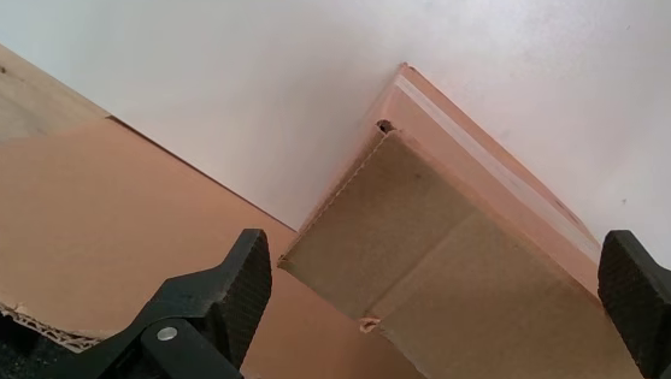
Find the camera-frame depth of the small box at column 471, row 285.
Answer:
16.2 centimeters
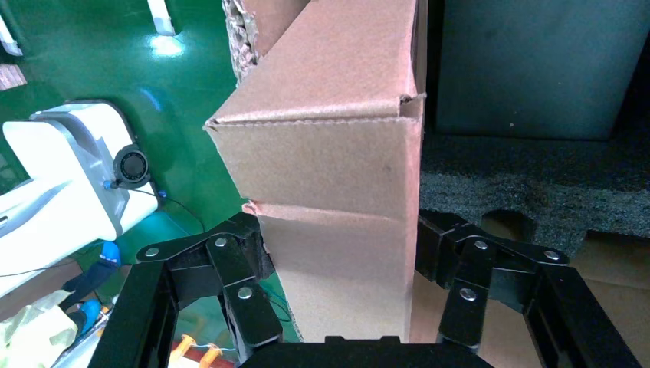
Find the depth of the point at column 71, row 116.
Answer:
121.2 centimeters
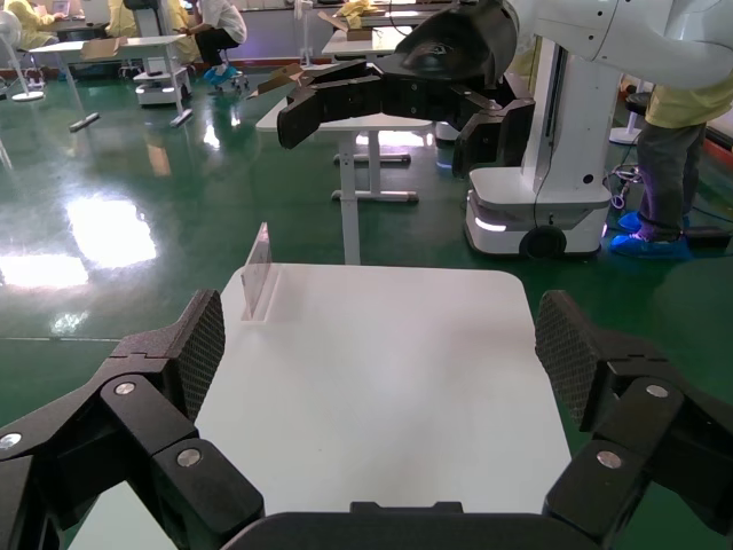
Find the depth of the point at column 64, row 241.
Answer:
267.5 centimeters
